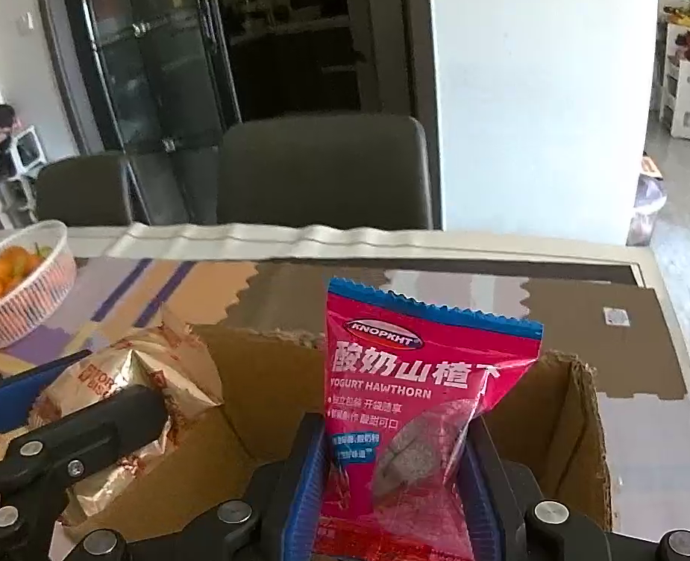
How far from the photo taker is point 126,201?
808 millimetres

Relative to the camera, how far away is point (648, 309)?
1.365 ft

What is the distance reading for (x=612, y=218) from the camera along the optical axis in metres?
1.23

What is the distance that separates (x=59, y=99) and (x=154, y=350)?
210.4 centimetres

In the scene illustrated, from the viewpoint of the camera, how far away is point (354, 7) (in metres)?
1.36

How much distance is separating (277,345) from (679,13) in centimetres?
395.4

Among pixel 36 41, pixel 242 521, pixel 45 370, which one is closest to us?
pixel 242 521

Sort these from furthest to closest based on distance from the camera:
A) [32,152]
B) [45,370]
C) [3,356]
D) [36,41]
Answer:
[32,152], [36,41], [3,356], [45,370]

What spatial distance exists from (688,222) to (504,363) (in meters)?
2.37

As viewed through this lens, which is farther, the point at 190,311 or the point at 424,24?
the point at 424,24

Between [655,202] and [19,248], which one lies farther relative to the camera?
[655,202]

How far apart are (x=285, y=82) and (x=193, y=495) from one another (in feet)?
11.50

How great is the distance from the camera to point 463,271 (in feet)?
1.70

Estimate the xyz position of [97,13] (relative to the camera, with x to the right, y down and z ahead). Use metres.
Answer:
(-1.054, -1.108, 1.471)

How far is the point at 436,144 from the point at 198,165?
102.2 centimetres

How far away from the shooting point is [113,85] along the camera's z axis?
1.68m

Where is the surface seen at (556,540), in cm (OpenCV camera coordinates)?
(3.5, 4.4, 6.3)

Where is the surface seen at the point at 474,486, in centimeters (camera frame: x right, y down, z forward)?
(2.6, 4.2, 8.5)

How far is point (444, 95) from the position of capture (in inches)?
46.69

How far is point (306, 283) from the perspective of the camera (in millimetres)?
544

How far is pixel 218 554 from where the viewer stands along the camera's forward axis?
6.6 cm

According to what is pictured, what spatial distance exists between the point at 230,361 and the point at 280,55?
3.46m
